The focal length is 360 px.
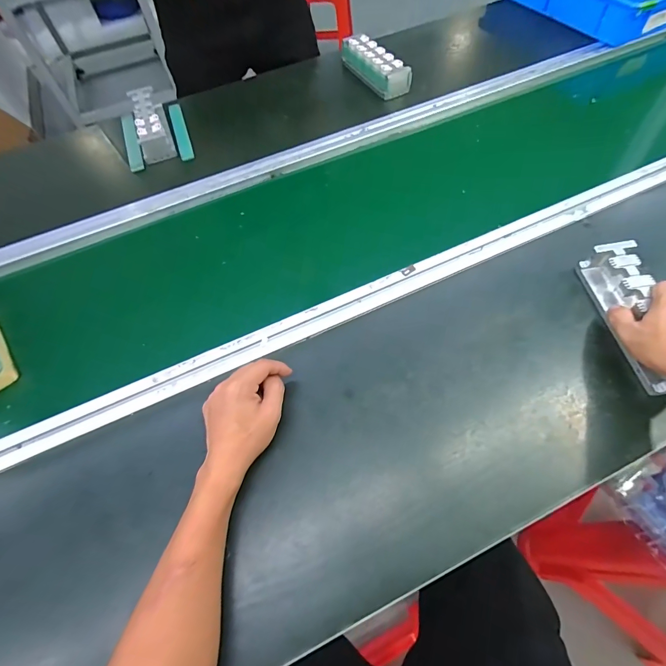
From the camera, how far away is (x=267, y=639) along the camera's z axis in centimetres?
33.8

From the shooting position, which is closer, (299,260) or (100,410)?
(100,410)

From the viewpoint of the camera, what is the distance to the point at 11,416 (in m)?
0.48

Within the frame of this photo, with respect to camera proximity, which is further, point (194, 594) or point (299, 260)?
point (299, 260)

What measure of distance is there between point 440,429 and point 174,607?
302 mm

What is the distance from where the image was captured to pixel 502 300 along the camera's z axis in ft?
1.61

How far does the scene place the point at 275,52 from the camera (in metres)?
0.90

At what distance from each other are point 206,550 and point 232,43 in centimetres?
102.6

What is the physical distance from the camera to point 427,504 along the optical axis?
0.38 meters

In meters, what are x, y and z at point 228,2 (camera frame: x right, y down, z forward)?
(-0.223, -0.705, 0.773)

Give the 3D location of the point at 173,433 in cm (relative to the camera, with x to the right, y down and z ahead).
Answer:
(-19.6, 12.4, 44.6)

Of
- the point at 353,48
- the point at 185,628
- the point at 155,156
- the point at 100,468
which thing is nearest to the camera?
the point at 185,628

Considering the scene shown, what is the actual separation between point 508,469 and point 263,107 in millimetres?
837

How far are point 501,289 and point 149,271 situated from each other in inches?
22.29

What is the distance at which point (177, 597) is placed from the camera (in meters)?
0.30

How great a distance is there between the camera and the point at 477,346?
18.02 inches

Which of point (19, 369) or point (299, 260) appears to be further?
point (299, 260)

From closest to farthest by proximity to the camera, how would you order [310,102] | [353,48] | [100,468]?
[100,468], [353,48], [310,102]

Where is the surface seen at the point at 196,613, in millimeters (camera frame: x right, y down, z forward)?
(-116, 237, 306)

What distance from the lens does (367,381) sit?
0.44m

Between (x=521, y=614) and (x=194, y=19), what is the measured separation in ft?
3.87

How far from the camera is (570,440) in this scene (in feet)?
1.32

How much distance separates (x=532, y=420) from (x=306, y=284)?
64.4 cm
